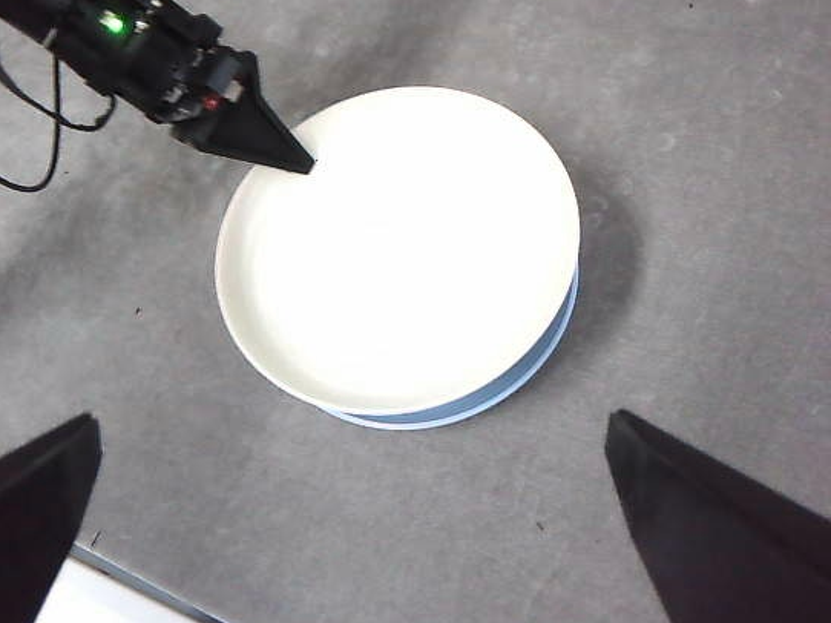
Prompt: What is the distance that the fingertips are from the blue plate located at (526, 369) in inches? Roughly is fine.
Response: 10 inches

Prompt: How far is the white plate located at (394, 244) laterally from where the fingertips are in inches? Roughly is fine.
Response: right 1 inch

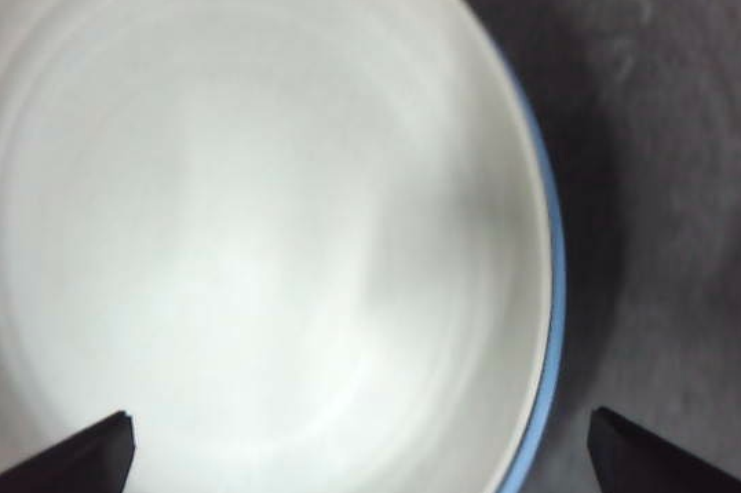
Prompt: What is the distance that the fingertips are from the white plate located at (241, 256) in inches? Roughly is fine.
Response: 3 inches

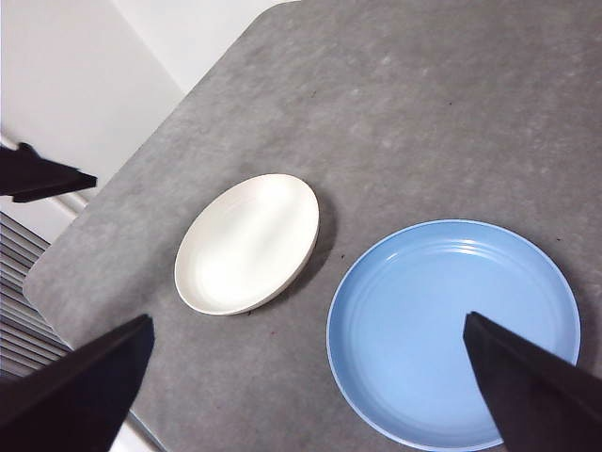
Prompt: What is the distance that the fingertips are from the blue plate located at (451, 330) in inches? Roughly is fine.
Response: 11 inches

